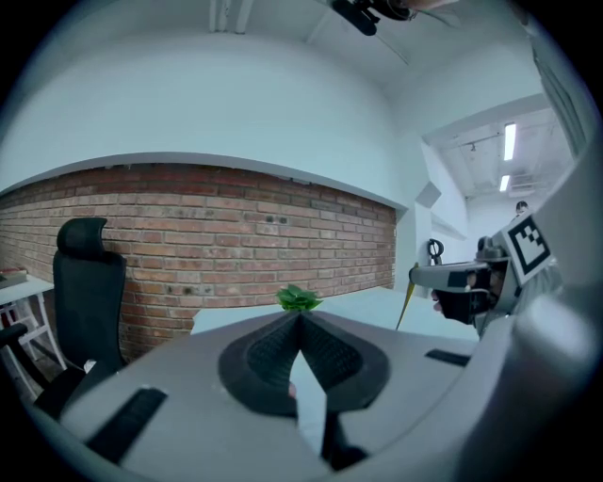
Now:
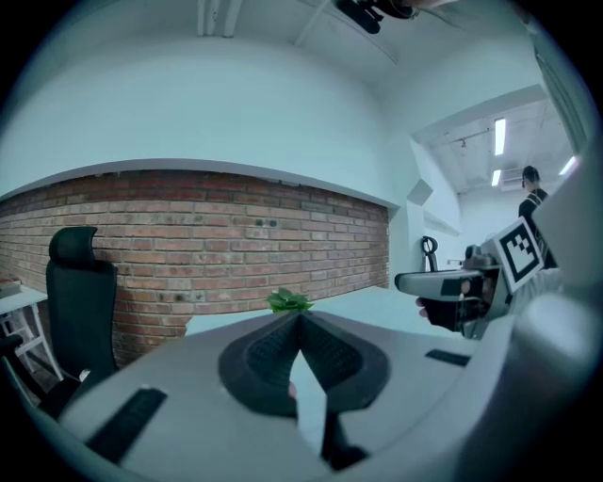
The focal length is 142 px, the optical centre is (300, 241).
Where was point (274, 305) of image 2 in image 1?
[284, 300]
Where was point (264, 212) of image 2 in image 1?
[274, 209]
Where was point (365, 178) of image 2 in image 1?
[375, 178]
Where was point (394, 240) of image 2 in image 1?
[401, 241]
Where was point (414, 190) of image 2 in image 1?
[422, 192]
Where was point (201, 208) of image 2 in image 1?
[212, 203]
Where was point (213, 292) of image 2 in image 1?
[222, 286]
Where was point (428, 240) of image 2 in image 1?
[434, 243]
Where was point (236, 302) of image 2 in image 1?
[245, 297]
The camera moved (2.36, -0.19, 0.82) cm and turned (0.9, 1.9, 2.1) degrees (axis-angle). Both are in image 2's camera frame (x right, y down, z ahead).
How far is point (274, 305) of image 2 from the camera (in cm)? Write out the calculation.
Same point in image 1: (284, 300)
Lens distortion: small
With the camera's turn undone = (284, 300) rotated by (-0.9, -1.9, -2.1) degrees = (281, 304)
Disparity in x = 281 − 274 = 7 px, too small to triangulate
Estimated depth ≈ 43.8 cm
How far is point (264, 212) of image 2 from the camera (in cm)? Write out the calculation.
Same point in image 1: (274, 209)
Lens distortion: small
With the camera's turn undone = (274, 209) rotated by (-0.9, -1.9, -2.1) degrees = (268, 212)
Disparity in x = 268 − 264 = 4 px, too small to triangulate
Estimated depth ≈ 69.1 cm
